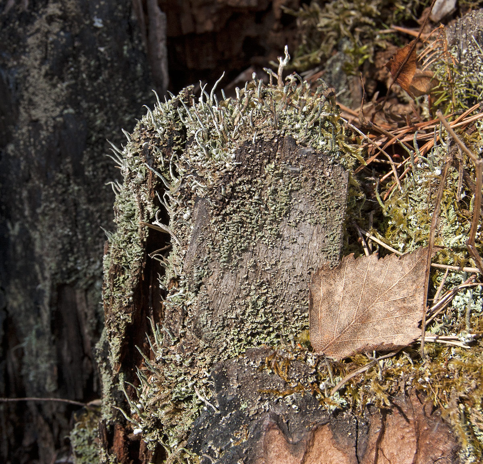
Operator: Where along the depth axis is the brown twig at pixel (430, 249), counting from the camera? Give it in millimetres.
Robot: 177
